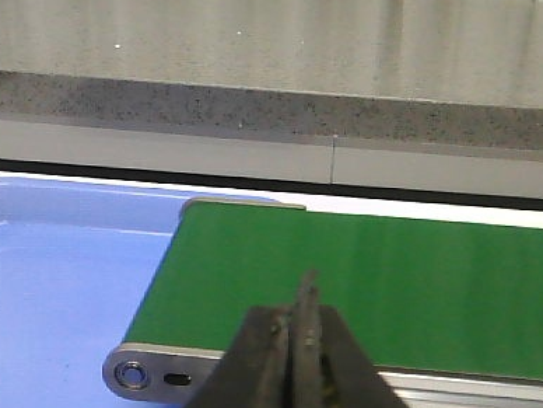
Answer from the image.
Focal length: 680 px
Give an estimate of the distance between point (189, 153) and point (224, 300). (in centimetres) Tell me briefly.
It's about 30.3 centimeters.
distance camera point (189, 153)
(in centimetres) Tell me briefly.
Its depth is about 63.0 centimeters.
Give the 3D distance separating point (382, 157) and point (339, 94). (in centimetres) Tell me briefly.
My estimate is 7.4 centimeters.
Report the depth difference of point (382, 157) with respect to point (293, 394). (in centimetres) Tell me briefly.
Around 51.9 centimeters deeper.
